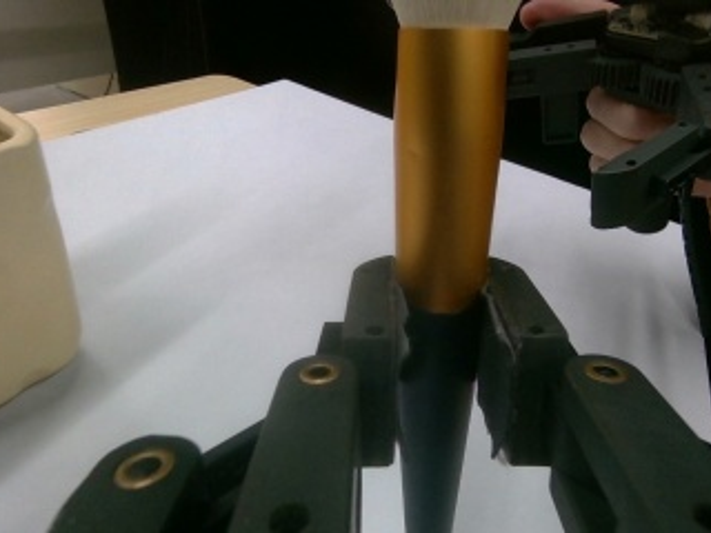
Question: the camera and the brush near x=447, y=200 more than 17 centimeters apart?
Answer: no

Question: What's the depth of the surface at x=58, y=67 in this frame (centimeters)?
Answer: 150.4 centimeters

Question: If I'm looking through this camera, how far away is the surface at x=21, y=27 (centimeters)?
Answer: 136.6 centimeters

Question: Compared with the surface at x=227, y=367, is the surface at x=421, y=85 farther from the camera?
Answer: no

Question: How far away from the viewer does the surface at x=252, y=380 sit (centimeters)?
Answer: 23.5 centimeters

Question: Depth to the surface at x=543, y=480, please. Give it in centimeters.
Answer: 21.4 centimeters

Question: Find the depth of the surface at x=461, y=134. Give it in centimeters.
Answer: 7.3 centimeters

